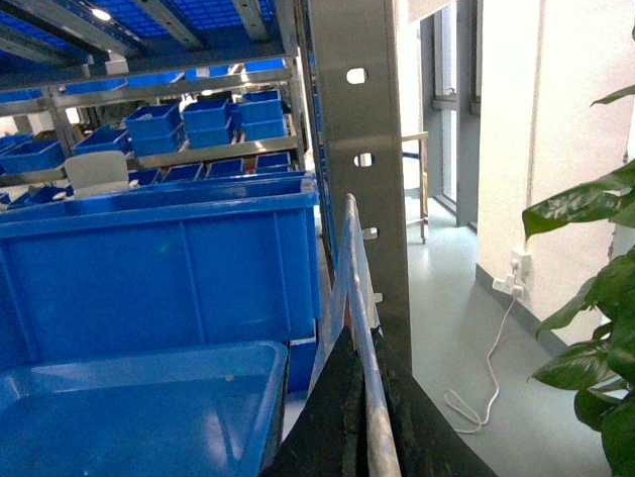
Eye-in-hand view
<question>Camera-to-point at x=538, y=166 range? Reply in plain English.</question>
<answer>It's about 1422 millimeters away.</answer>
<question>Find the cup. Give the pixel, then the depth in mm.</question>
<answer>I can't find the cup in this picture.</answer>
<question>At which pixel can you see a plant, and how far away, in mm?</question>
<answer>x=598, y=297, 848 millimeters</answer>
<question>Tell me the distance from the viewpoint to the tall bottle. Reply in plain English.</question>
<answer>I can't see the tall bottle here.</answer>
